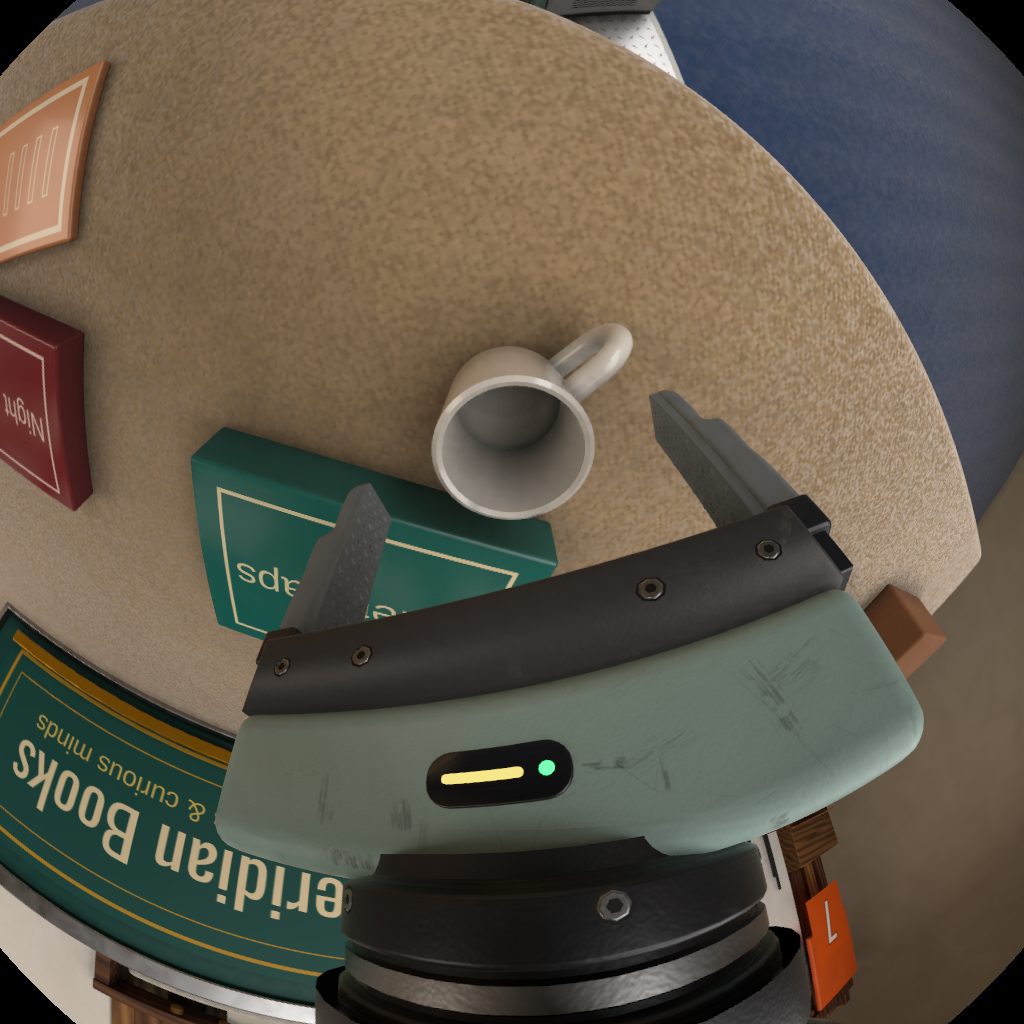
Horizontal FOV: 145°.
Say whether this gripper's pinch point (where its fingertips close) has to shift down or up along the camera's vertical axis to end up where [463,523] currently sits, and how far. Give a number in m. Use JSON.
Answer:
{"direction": "down", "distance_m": 0.026}

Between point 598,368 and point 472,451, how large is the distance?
83 millimetres

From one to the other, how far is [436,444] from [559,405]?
0.262 ft

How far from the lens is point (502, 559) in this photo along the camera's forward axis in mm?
222

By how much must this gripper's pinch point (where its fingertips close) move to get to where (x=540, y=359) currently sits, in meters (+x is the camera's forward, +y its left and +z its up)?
(0.026, -0.013, 0.050)

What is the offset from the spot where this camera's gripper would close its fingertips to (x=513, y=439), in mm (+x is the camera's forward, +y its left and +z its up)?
(65, -1, 19)

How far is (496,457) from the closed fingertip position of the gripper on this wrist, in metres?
0.063

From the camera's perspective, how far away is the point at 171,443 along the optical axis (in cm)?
20.4

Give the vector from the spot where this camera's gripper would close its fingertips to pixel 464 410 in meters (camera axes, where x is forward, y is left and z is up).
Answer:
(0.054, 0.024, 0.033)

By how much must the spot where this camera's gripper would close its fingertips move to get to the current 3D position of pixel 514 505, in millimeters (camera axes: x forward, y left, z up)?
(31, -1, -17)

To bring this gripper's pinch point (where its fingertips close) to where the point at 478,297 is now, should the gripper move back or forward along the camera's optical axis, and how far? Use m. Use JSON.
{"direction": "forward", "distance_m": 0.024}

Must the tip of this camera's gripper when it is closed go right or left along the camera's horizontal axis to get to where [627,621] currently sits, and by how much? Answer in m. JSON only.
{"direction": "right", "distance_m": 0.017}

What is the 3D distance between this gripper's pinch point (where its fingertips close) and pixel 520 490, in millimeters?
41

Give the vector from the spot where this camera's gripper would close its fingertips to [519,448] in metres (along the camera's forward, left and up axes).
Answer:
(0.069, -0.004, 0.015)

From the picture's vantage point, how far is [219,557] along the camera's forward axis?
0.213 meters

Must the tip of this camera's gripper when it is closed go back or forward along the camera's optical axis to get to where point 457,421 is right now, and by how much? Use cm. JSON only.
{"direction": "forward", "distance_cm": 5.2}

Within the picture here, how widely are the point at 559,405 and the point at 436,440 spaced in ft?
0.262

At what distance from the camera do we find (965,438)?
1.247 metres

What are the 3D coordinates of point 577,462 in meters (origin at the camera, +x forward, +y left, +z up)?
(0.172, -0.028, 0.021)

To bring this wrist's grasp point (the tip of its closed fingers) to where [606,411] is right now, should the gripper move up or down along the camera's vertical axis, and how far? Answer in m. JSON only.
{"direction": "up", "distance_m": 0.036}
